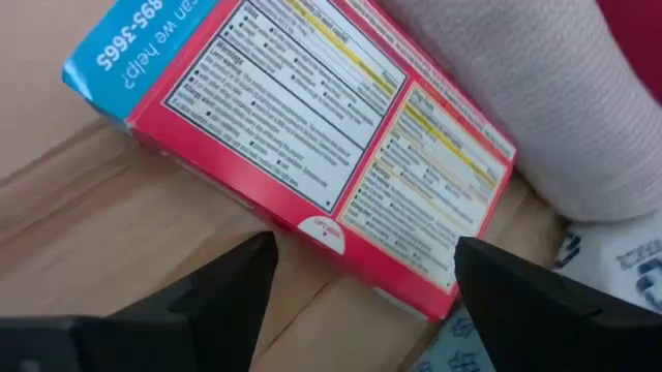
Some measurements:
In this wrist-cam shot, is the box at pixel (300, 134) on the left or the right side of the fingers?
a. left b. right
a
